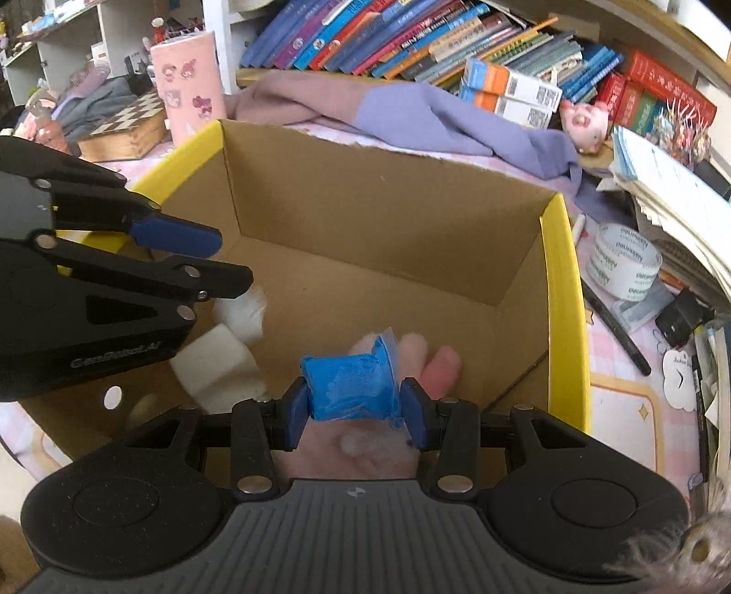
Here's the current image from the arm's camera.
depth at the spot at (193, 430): 2.9 inches
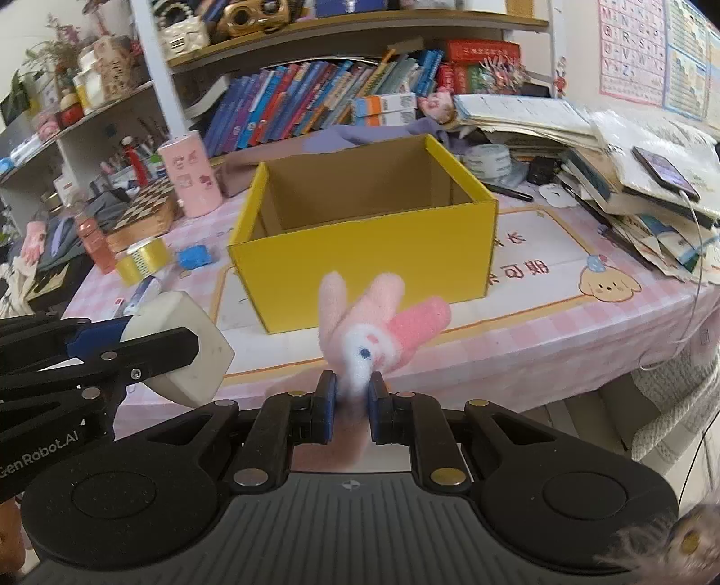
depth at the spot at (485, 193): 11.1 inches
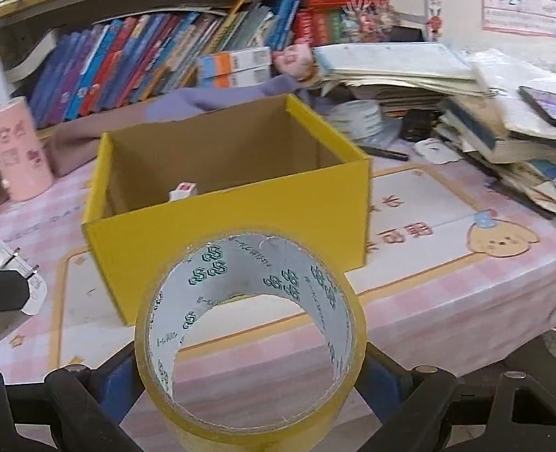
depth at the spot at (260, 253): 5.6 inches
